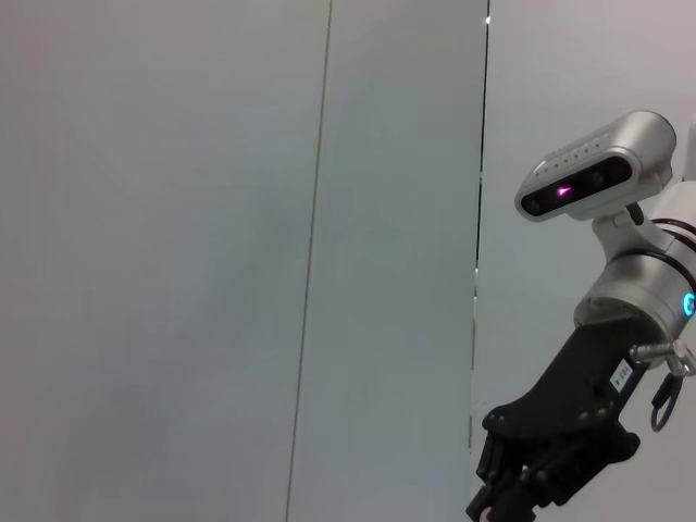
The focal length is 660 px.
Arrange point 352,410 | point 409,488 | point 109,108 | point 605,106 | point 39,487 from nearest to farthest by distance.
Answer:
point 39,487 < point 109,108 < point 352,410 < point 409,488 < point 605,106

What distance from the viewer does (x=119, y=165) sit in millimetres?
470

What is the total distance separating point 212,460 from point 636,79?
2.468ft

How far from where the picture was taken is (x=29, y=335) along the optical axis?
0.410 metres

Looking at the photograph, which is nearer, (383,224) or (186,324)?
(186,324)

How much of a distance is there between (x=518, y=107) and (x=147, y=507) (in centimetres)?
76.7

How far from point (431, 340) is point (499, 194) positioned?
0.267 m

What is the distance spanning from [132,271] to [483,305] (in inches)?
23.87

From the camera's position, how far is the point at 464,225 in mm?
952

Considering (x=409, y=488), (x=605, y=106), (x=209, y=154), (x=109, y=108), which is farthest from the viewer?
(x=605, y=106)

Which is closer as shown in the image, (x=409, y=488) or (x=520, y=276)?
(x=409, y=488)

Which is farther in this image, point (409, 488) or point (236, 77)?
point (409, 488)

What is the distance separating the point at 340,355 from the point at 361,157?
22.1 centimetres

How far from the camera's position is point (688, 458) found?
80.4cm

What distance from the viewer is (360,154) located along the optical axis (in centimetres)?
73.4

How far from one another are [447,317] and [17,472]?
600 millimetres

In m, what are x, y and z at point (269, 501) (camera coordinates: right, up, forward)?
(-0.062, -0.208, 0.583)

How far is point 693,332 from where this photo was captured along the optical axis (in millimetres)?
829

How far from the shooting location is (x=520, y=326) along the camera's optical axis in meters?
0.932

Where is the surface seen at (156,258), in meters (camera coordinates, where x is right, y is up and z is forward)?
(-0.137, 0.004, 0.492)

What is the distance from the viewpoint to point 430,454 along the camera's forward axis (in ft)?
2.746

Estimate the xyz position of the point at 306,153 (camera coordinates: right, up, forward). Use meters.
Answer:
(-0.034, 0.109, 0.652)

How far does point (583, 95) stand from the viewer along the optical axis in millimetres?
944
